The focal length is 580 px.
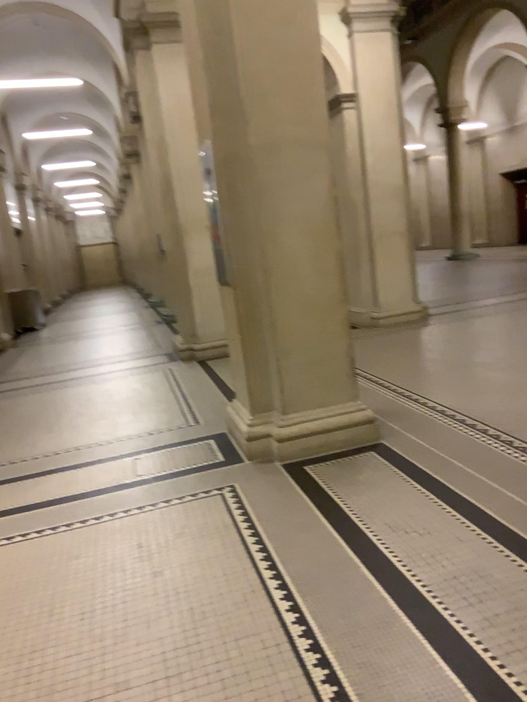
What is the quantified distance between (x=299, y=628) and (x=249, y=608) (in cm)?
24

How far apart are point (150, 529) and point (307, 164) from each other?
2.35m

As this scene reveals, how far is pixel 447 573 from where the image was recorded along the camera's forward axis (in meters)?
2.34

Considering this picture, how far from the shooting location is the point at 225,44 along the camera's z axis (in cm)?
355

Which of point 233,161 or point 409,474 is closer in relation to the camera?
point 409,474

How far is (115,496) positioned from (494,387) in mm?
2985

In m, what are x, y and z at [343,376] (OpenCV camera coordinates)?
(0.54, 0.22, 3.90)

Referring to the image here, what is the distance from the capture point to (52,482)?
12.9 feet

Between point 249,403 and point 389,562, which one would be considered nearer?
point 389,562

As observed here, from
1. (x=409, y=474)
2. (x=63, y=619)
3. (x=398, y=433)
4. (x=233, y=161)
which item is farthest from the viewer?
(x=398, y=433)

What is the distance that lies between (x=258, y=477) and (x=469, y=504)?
128 cm

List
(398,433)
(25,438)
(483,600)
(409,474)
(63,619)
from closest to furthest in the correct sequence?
(483,600) → (63,619) → (409,474) → (398,433) → (25,438)

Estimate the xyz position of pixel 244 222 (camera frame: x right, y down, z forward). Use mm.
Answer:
(-114, -767, 3682)

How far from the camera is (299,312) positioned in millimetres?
3764

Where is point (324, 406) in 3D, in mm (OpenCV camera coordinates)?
(412, 418, 3887)

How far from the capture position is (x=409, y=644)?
1.98 m

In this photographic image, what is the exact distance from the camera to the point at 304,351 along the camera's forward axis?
12.5ft

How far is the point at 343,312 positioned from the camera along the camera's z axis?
12.7 ft

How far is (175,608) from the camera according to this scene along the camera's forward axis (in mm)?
2350

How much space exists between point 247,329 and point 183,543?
1.54m

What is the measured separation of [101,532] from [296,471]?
1.20m

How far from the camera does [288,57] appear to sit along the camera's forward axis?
3506 millimetres
